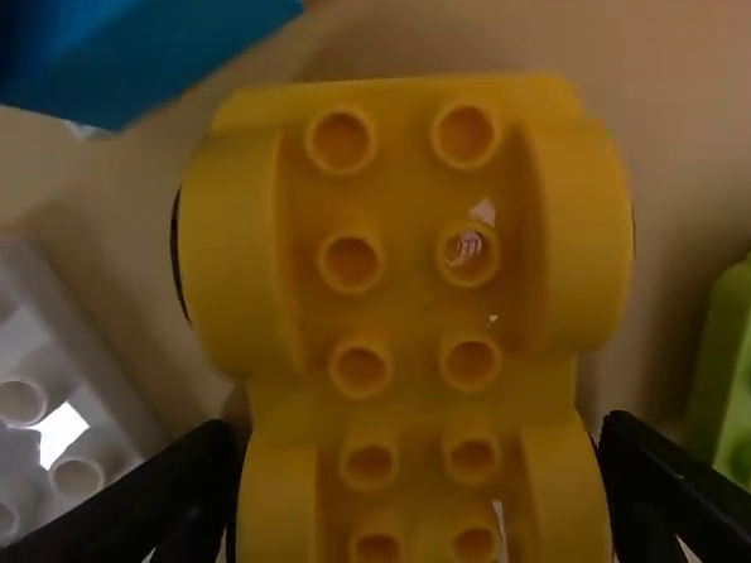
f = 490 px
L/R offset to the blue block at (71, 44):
3.6cm to the left
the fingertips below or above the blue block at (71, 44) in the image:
below
